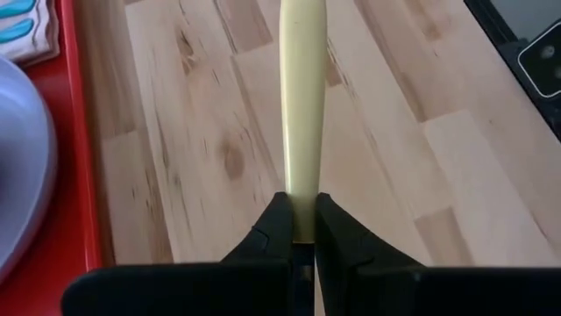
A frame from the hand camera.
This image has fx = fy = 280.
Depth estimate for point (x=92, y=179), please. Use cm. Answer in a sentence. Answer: The z-distance from the camera to point (x=92, y=179) is 22.1 centimetres.
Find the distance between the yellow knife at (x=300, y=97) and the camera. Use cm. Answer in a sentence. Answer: The distance between the camera and the yellow knife at (x=300, y=97) comes out to 10.0 centimetres.
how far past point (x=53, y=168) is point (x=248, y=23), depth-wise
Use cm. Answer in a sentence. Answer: From the viewpoint, point (x=248, y=23) is farther than point (x=53, y=168) by approximately 6.4 centimetres.
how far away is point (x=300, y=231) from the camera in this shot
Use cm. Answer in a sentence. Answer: The picture puts point (x=300, y=231) at a depth of 10.1 centimetres.
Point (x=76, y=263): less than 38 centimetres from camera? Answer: yes
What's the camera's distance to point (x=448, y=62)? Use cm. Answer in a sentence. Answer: In this image, the depth of point (x=448, y=62) is roughly 24.7 centimetres.
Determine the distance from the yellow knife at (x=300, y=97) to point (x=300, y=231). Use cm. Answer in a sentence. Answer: Taking depth into account, the yellow knife at (x=300, y=97) and point (x=300, y=231) are 4.7 centimetres apart.
